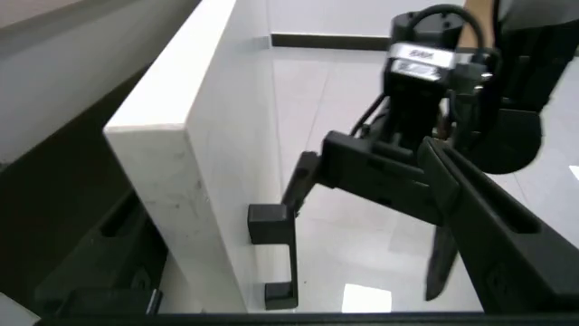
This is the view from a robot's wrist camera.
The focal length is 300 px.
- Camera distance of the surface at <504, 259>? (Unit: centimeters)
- 8.3 cm.
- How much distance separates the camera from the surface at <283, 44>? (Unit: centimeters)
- 122.9 cm.
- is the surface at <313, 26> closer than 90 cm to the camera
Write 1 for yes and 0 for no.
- 0
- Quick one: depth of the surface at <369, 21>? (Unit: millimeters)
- 1144 mm.
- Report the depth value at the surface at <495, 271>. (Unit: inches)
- 3.4 in.
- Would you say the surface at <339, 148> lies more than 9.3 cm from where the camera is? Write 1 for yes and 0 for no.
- 1
